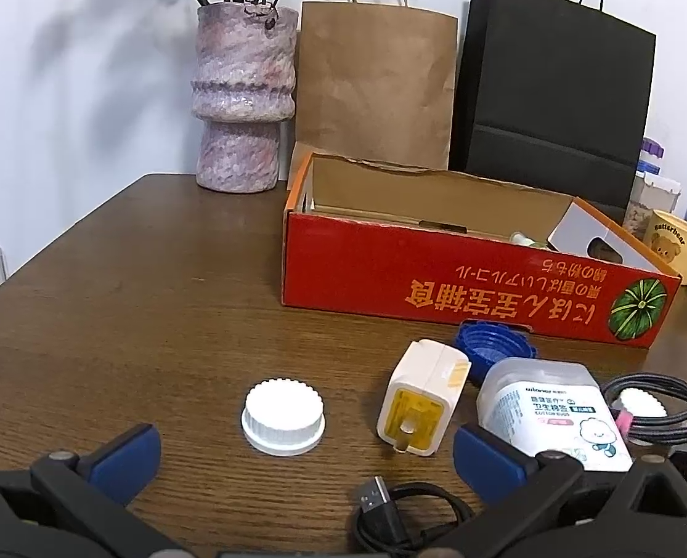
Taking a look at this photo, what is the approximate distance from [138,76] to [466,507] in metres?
0.685

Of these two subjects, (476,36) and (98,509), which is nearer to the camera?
(98,509)

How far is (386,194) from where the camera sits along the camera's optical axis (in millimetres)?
517

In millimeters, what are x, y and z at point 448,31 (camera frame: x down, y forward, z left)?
(-326, 532, -142)

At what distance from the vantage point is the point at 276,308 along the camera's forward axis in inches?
12.78

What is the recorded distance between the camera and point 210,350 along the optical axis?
0.269 meters

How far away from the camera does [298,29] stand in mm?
551

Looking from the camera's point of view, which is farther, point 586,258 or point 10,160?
point 10,160

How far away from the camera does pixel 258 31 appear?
0.469m

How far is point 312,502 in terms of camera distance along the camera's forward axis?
0.180 meters

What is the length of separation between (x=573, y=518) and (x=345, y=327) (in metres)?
0.236

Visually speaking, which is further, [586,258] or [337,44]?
[337,44]

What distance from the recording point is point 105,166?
65.3 cm

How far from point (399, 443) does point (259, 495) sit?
0.223 ft

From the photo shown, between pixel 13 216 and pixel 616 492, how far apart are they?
0.910m

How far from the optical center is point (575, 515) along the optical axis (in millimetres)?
82

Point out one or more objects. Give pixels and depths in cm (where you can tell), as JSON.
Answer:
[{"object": "black USB cable", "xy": [397, 513]}, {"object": "open red cardboard box", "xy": [465, 286], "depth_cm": 31.4}, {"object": "stone vase", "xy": [243, 101], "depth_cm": 50.0}, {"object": "brown bag", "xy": [373, 88], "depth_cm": 55.4}, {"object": "black bag", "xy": [551, 101], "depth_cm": 51.1}, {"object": "white charger", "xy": [425, 403], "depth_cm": 19.9}]

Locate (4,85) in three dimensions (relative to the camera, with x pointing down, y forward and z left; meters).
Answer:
(-0.348, 0.574, 0.566)
